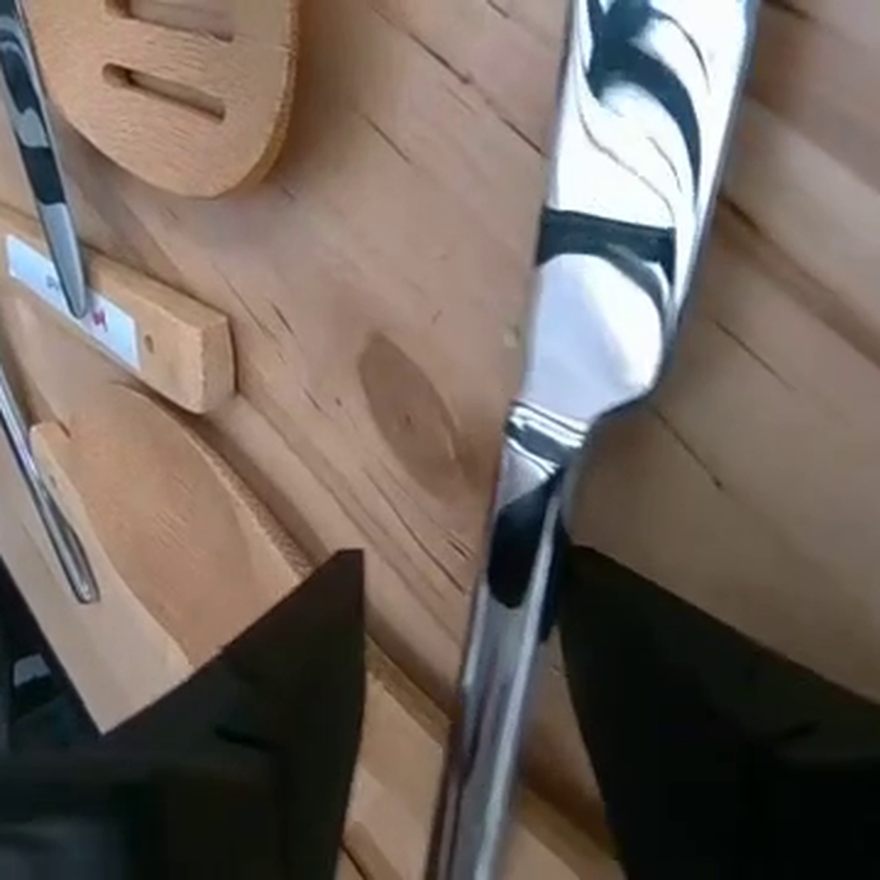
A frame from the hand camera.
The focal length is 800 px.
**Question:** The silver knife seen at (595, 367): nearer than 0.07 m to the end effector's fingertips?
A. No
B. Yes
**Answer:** B

